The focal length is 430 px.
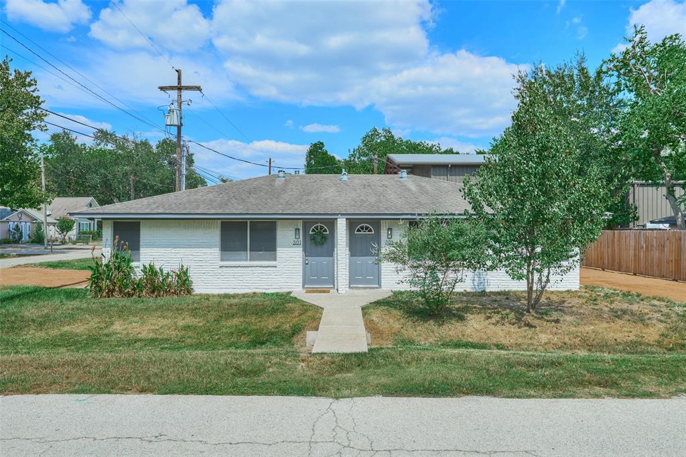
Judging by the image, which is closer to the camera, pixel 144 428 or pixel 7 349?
pixel 144 428

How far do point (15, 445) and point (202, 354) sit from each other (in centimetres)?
323

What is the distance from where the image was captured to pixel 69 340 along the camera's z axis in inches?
336

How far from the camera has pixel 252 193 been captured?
15156mm

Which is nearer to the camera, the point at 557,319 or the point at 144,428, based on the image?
the point at 144,428

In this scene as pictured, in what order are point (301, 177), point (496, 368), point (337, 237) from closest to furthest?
point (496, 368)
point (337, 237)
point (301, 177)

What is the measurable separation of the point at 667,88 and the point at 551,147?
1516 cm

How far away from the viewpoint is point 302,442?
13.4ft

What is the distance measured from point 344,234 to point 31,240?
47.9 m

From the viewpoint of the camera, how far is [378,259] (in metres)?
10.8

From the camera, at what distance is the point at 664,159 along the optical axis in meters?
22.5

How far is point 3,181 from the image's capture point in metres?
26.9

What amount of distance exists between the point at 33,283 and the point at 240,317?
9.97 meters

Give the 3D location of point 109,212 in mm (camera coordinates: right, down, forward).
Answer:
(-6984, -471, 12758)

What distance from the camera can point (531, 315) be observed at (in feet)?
32.9

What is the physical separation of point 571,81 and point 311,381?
2977 centimetres

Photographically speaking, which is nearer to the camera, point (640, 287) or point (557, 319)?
point (557, 319)

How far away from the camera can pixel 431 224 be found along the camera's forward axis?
9320 millimetres

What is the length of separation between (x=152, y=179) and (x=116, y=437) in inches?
2692

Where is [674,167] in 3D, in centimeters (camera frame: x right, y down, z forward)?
(1694, -314, 2181)

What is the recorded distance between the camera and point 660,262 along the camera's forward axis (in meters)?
17.5

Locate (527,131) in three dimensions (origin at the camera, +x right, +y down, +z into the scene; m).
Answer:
(4.05, -2.12, 9.36)

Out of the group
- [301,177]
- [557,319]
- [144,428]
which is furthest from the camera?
[301,177]
